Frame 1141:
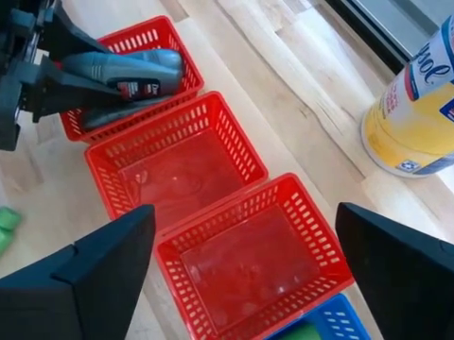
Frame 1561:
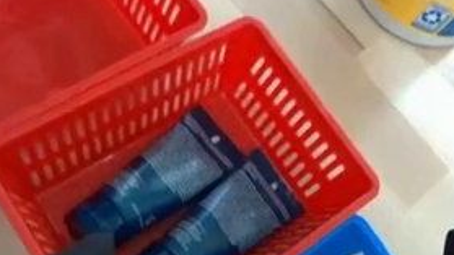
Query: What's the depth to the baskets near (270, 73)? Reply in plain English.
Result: I'd say 28.4 centimeters.
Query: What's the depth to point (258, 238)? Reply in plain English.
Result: The camera is 27.6 centimeters from point (258, 238).
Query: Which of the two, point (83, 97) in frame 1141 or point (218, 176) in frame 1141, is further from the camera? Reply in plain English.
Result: Point (218, 176) in frame 1141.
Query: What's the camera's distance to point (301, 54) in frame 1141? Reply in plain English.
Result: About 41.8 centimeters.
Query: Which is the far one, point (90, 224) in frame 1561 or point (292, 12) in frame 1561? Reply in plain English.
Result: Point (292, 12) in frame 1561, by depth.
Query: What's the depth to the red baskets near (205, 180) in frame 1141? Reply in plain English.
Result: It's about 35.4 centimeters away.
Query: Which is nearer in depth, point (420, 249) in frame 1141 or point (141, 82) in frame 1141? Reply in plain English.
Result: The closer one is point (420, 249) in frame 1141.
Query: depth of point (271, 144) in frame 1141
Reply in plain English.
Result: That's 37.3 centimeters.
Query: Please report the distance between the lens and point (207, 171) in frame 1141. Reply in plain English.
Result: Depth: 35.7 centimeters.
